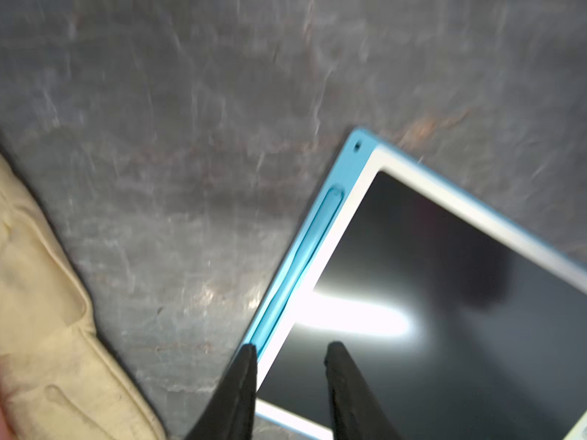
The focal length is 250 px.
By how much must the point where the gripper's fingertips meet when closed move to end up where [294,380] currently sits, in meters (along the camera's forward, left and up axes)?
(0.081, -0.004, -0.057)

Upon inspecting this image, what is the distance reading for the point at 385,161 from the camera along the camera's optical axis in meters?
0.148

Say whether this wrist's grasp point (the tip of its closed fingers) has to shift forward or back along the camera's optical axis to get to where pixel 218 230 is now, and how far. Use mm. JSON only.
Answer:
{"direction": "forward", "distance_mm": 56}

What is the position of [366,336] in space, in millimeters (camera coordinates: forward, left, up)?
(172, -50, -75)

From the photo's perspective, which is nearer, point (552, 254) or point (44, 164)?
point (44, 164)

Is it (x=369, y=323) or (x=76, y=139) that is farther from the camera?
(x=369, y=323)

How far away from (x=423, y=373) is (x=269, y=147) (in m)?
0.182

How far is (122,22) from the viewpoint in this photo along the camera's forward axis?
0.412 ft

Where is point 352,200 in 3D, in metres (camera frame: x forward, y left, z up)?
(0.151, -0.036, 0.011)

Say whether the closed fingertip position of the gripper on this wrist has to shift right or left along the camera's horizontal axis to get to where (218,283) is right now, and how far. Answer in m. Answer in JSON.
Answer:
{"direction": "left", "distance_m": 0.045}

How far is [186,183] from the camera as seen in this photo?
0.473ft

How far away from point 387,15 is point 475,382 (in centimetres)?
23.6

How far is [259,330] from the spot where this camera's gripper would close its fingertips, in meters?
0.075

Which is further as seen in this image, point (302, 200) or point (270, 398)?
point (270, 398)

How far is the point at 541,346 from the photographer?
183 mm

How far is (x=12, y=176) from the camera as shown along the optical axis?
131mm

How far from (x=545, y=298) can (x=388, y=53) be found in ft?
0.614

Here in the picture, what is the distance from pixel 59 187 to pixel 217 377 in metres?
0.152

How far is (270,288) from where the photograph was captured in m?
0.161

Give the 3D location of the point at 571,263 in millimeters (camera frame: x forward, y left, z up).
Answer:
(174, -188, -28)

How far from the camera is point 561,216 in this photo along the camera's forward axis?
0.167m

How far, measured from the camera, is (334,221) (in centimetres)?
15.3

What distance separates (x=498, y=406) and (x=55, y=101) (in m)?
0.349

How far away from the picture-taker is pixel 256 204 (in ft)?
0.491

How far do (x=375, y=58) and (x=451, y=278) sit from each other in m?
0.137
